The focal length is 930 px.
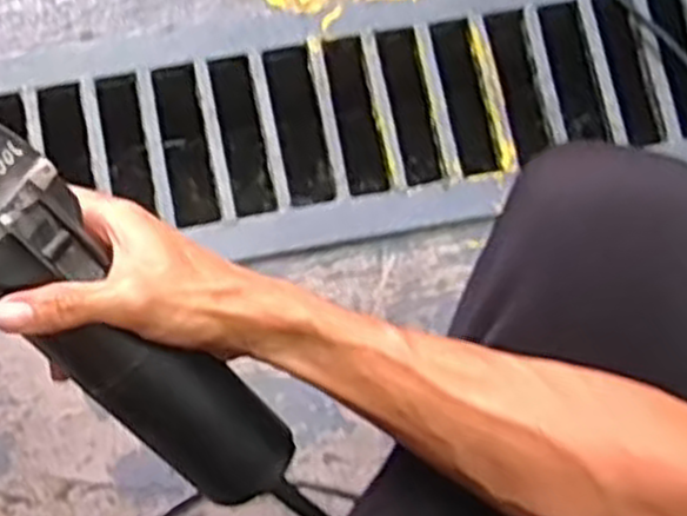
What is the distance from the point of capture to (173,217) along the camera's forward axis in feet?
2.767

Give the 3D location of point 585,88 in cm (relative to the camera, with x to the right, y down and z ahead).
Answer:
(21.7, -15.6, 95.0)

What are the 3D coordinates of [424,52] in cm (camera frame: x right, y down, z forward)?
(6.8, -19.1, 92.2)

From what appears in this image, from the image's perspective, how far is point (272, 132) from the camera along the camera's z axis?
87.8 cm

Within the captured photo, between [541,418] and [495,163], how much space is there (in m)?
0.501

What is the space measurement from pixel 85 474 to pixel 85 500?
22 mm

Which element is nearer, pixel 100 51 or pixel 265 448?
pixel 265 448

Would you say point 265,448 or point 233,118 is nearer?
point 265,448

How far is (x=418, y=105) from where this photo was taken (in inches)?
36.04

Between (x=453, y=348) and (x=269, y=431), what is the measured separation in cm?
11.6

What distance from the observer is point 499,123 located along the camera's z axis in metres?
0.923

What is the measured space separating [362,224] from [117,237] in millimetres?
423

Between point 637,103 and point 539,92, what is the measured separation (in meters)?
0.095

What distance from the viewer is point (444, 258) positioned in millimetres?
881

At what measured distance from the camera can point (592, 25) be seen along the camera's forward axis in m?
0.956

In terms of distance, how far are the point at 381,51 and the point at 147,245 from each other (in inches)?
19.73

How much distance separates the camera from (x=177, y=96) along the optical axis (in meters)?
0.864

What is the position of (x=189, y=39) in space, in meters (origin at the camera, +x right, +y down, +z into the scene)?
(-0.146, -0.203, 0.871)

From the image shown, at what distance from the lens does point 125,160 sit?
2.771 feet

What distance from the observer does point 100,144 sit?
84.3 centimetres
